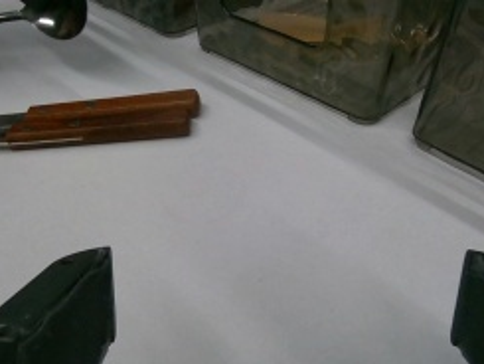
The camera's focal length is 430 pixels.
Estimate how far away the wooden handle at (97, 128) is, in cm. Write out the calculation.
Physical size ~ 9.7 cm
Edges: (6, 136), (187, 122)
Size in the image = sqrt((187 - 6)**2 + (136 - 122)**2) = 182 px
Distance from the camera = focal length * physical size / size in the image = 430 * 9.7 / 182 = 22.9 cm
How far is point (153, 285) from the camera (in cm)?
16.6
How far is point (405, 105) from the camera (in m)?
0.24
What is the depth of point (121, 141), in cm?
23.2
